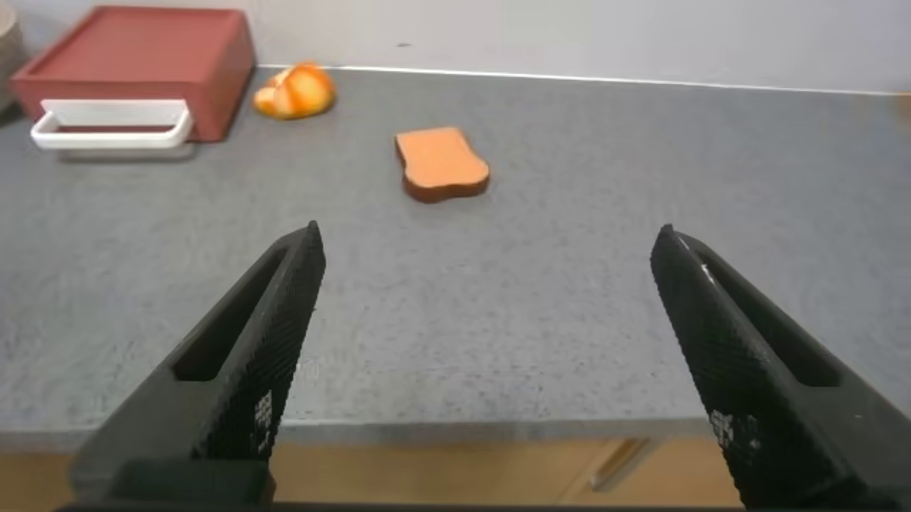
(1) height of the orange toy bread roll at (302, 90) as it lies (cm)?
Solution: About 4.9 cm.
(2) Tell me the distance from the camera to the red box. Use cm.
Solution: About 54.9 cm.
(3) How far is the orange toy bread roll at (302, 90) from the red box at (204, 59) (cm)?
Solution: About 11.5 cm.
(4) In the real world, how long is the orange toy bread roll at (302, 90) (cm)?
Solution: About 9.7 cm.
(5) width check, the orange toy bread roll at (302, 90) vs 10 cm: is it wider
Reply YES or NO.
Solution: NO.
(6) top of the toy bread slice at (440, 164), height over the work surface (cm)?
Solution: About 2.3 cm.
